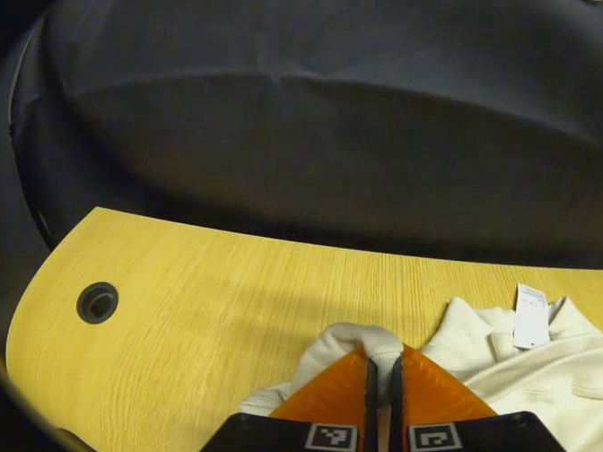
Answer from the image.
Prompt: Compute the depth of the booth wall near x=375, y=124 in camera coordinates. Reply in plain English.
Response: Its depth is about 23.6 cm.

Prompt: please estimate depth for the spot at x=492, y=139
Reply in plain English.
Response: It's about 21.2 cm away.

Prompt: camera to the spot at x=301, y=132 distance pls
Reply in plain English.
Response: Close to 26.1 cm.

